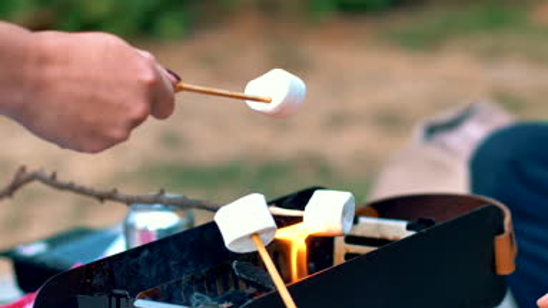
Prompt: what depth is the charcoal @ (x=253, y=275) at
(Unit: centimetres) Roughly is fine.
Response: approx. 100 cm

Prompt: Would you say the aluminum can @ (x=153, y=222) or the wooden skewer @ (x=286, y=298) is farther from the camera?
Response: the aluminum can

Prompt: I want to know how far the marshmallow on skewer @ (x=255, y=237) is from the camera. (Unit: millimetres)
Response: approx. 902 mm

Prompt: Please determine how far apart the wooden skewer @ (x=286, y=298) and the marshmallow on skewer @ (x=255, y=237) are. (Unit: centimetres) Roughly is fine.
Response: approx. 5 cm

